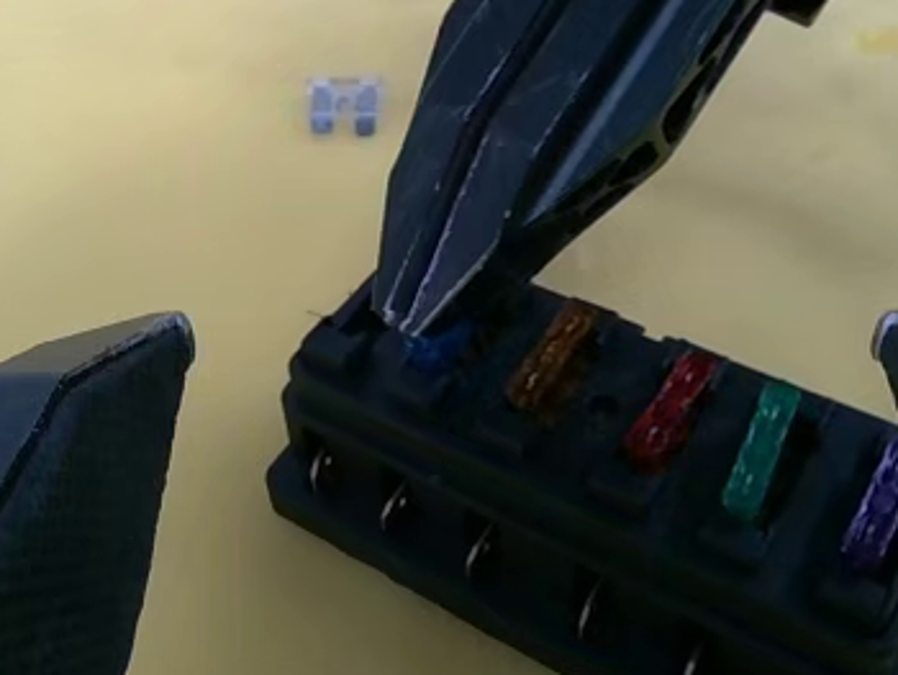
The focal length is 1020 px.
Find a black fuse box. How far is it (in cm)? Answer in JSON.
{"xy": [729, 630], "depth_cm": 12.4}
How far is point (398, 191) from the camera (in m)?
0.142
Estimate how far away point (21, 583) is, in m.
0.066
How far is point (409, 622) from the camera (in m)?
0.150
